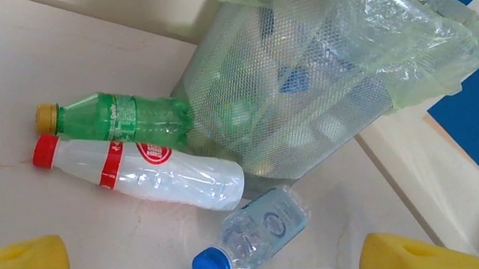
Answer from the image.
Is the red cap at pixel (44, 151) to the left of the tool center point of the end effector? Yep.
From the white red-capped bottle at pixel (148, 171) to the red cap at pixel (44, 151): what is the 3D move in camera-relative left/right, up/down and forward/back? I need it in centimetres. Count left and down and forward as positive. +8.9, -2.1, -2.1
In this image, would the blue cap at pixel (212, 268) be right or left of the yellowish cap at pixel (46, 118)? right
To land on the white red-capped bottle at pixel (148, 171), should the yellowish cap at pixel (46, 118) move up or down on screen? down
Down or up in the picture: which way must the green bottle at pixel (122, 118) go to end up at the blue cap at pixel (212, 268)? down
